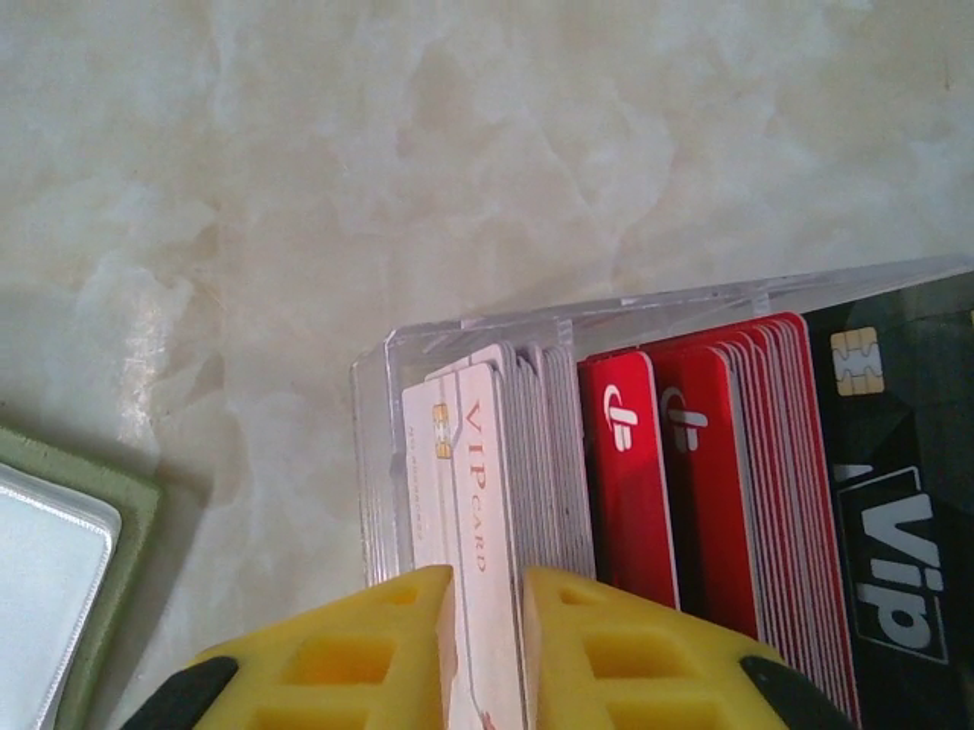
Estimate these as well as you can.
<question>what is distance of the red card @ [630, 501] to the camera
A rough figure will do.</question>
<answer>About 4 in.</answer>
